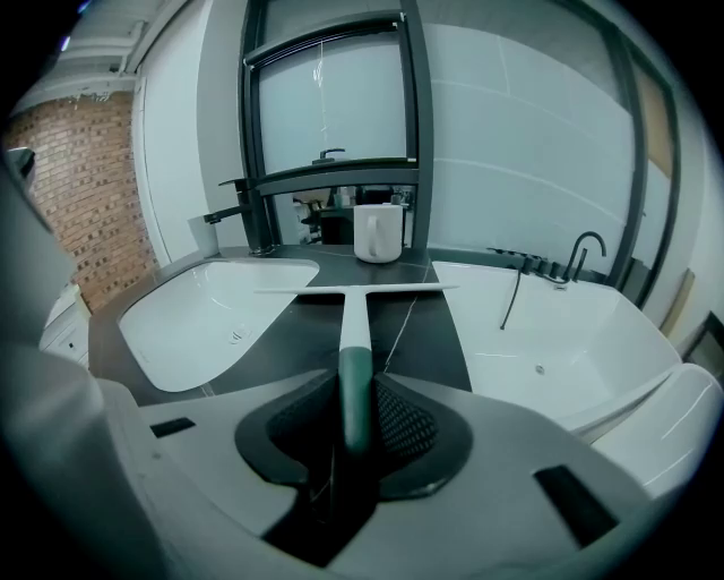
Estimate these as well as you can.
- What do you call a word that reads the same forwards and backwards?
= A palindrome
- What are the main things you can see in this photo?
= A sink, black faucets, a white mug, a bathtub, windows, a brick wall and a squeegee in a gripper.
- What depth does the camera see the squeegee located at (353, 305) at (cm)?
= 14.2
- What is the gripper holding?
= A squeegee with a green and white handle
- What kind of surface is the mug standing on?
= A dark countertop with pale veins
